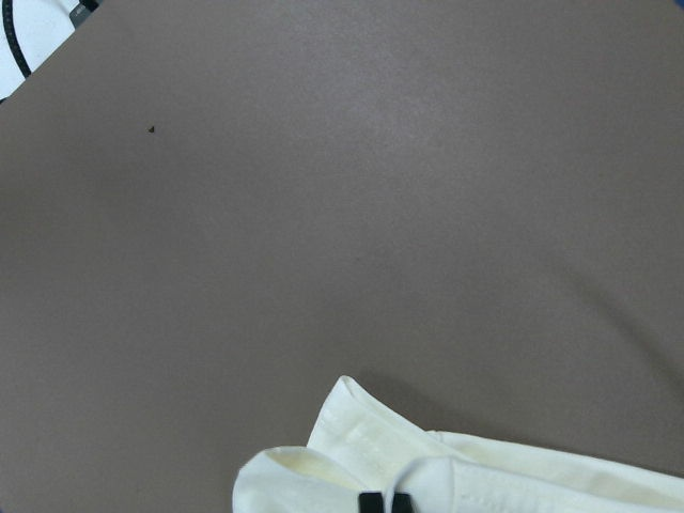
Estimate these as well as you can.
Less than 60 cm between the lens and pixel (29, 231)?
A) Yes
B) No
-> A
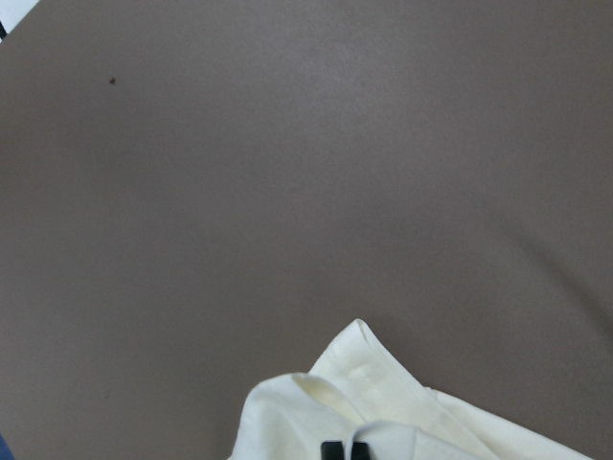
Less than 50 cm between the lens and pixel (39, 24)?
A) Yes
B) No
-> A
